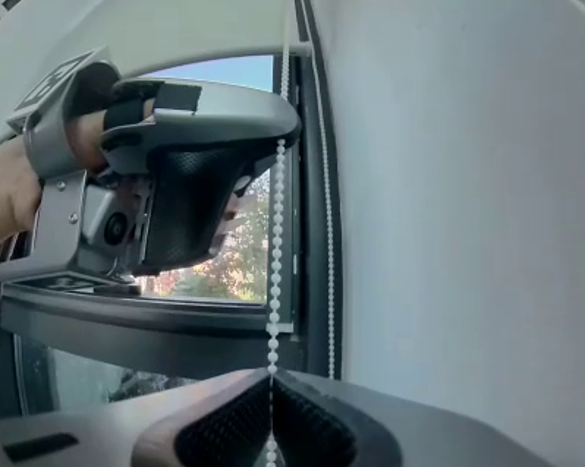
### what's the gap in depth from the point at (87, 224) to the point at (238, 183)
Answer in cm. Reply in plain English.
Looks like 4.8 centimeters.

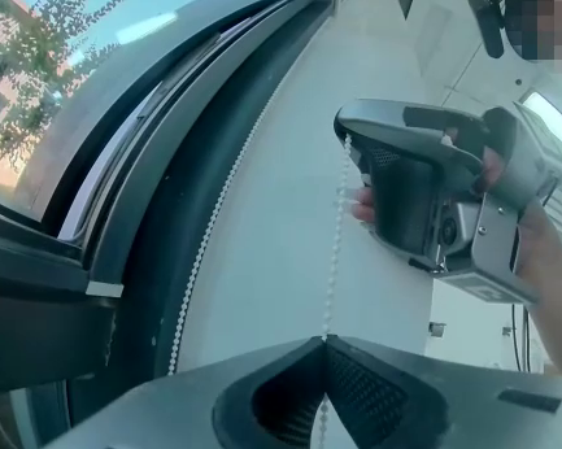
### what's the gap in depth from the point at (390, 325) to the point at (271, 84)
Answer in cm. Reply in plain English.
Looks like 9.7 centimeters.

